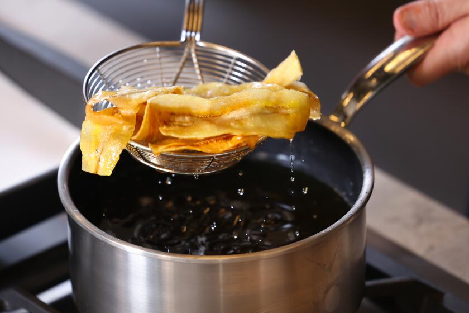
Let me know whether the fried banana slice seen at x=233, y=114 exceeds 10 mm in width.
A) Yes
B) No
A
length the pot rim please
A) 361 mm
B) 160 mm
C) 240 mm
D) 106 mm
B
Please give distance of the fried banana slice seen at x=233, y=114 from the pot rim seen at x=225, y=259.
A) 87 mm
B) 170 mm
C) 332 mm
A
